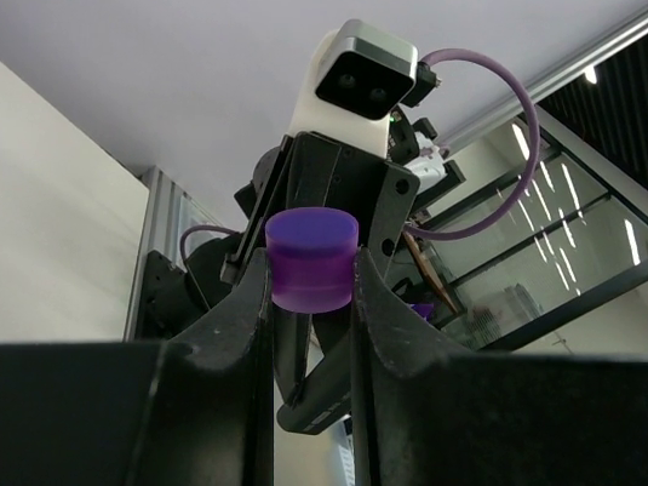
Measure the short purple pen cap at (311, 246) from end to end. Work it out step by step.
Actual size ≈ 3.0 cm
Endpoints: (311, 207), (311, 313)
Apparent size = 313 − 207 = 106 px
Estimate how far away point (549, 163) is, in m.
5.107
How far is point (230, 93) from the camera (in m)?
0.763
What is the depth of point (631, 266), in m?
4.041
